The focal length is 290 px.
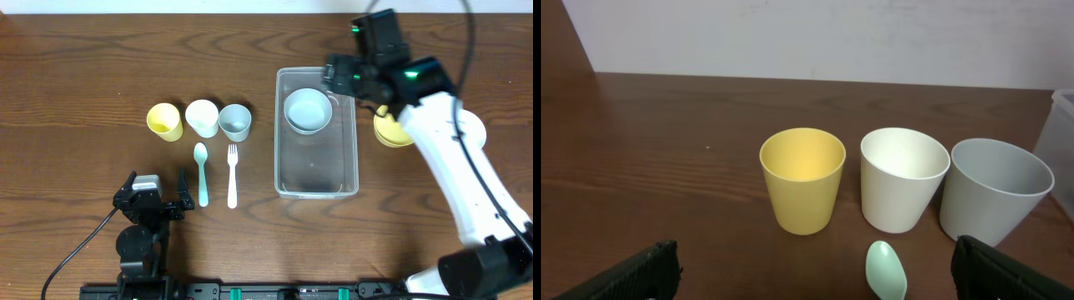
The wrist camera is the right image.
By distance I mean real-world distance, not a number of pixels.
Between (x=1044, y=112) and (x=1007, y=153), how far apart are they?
0.317 m

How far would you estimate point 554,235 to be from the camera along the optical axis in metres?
0.282

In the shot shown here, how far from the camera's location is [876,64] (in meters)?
0.556

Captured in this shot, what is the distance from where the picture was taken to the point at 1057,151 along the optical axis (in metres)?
0.308

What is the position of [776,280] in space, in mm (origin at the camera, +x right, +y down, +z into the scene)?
(-26, 111, 244)

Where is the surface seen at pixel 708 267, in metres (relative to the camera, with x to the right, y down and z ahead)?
(-0.088, 0.104, 0.254)

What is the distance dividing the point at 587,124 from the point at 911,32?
0.568 meters

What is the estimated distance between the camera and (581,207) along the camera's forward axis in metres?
0.312

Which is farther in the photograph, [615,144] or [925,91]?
[925,91]

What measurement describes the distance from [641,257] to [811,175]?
235 mm

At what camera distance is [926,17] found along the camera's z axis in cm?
49.7

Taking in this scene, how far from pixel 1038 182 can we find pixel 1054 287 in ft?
0.723

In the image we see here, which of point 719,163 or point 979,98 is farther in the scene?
point 979,98

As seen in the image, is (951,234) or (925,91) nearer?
(951,234)

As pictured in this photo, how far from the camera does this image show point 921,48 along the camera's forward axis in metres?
0.529

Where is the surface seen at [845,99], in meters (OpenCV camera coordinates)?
(0.069, -0.091, 0.522)

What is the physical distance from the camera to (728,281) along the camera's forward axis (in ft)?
0.797

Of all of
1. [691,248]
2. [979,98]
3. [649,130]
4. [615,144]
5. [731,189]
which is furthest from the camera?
[979,98]

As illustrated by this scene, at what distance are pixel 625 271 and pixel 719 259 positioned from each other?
205 millimetres

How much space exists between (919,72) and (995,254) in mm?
540

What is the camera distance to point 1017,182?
0.847 ft

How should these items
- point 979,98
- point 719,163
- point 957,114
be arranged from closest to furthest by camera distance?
point 719,163 < point 957,114 < point 979,98

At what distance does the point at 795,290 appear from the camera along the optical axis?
237mm
